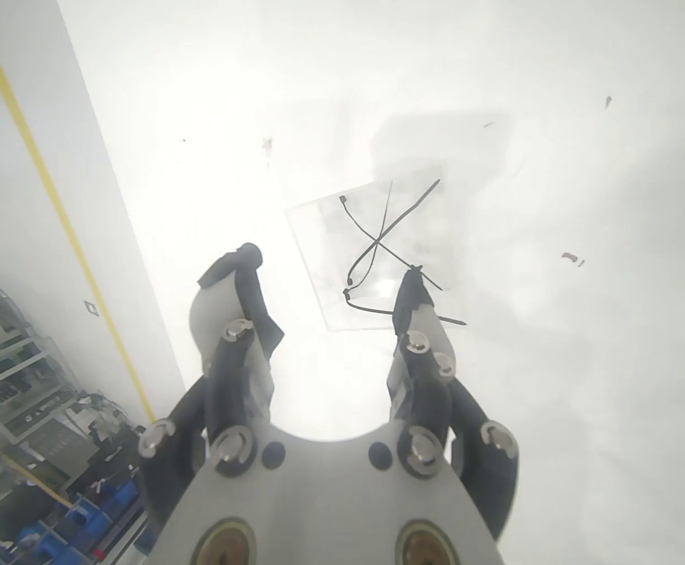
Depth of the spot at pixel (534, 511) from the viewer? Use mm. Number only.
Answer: 262
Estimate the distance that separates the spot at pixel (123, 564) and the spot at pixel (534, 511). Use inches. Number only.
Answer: 252
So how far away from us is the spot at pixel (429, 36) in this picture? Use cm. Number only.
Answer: 13
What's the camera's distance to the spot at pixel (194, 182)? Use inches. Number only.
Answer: 8
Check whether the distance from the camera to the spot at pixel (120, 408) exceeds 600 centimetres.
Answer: no
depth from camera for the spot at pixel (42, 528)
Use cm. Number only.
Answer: 295
